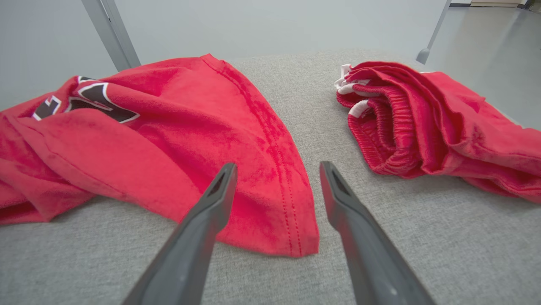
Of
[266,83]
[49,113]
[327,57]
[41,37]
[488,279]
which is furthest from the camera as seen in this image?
[41,37]

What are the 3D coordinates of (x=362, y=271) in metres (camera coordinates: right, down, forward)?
(0.028, 0.037, 0.063)

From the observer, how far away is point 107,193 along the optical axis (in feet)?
0.439

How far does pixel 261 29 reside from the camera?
0.606m

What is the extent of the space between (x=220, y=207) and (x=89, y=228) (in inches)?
4.52

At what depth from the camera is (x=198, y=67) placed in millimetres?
272

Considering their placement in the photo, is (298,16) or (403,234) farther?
(298,16)

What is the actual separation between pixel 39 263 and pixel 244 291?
0.417ft

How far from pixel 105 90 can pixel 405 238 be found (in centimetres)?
24.7

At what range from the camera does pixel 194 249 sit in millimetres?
65

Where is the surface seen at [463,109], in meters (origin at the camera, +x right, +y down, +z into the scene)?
(0.111, -0.024, 0.115)

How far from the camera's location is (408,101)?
5.43 inches

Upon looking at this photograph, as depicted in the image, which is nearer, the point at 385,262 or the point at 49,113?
the point at 385,262

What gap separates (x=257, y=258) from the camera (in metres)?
0.124

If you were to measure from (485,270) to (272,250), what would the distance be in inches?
5.08

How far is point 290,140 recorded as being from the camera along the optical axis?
0.580 feet

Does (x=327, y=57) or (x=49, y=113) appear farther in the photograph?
(x=327, y=57)

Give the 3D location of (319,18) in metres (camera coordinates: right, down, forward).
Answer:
(0.150, -0.399, 0.618)

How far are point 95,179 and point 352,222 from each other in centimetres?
15.3

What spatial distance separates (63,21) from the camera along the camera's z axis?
0.501 metres

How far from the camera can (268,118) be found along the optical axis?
0.194 m

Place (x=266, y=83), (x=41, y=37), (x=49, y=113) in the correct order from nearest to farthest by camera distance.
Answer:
1. (x=49, y=113)
2. (x=266, y=83)
3. (x=41, y=37)

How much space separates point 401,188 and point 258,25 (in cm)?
60.5
